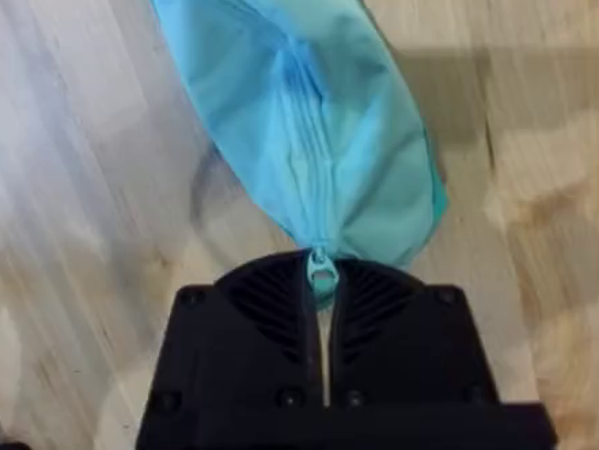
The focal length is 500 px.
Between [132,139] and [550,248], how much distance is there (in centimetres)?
25.3

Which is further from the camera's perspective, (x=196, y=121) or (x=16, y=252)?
(x=16, y=252)

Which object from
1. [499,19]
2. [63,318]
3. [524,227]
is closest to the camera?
[499,19]

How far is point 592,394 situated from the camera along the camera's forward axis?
0.302 metres

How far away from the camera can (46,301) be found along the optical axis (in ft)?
1.158

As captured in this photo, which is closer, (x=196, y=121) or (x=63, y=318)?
(x=196, y=121)

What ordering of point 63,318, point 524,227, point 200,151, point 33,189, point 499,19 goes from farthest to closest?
1. point 63,318
2. point 33,189
3. point 200,151
4. point 524,227
5. point 499,19

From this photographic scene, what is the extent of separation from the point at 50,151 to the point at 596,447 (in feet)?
1.297

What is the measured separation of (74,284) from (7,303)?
0.189 ft

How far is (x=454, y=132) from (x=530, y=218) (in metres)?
0.066

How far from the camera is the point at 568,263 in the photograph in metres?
0.279

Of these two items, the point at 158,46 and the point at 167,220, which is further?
the point at 167,220

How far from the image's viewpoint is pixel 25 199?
0.330m

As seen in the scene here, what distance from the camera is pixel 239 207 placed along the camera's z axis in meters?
0.305

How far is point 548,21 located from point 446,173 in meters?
0.090

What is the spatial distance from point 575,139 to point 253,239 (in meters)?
0.190

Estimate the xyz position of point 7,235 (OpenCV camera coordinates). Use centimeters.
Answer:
(-19.6, 0.7, 34.2)

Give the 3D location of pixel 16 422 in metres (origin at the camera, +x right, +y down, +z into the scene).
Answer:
(-0.220, 0.154, 0.396)

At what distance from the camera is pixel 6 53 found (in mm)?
300

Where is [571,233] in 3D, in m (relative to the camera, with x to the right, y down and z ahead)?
(0.153, 0.005, 0.274)

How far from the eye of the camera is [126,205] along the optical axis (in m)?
0.318

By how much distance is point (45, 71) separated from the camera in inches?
11.77

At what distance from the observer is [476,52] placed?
253 mm
